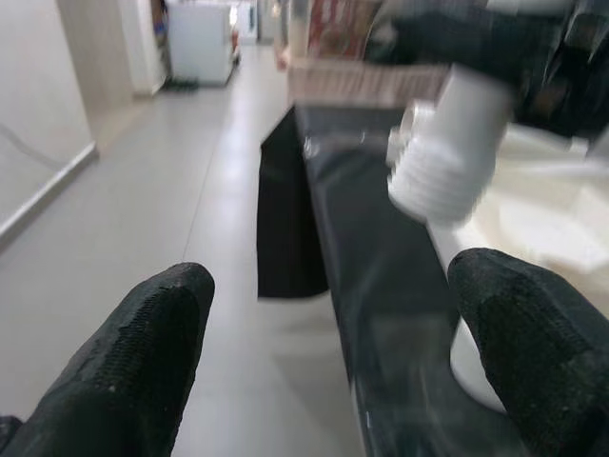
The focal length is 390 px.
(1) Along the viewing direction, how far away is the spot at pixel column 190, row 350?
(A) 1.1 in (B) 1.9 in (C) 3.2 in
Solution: C
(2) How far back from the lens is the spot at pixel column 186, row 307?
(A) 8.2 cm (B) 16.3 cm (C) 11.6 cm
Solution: A
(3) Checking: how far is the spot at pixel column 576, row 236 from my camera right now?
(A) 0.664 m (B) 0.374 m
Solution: B
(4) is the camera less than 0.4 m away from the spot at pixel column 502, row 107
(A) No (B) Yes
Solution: B
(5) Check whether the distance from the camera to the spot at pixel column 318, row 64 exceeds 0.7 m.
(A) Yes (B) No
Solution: A
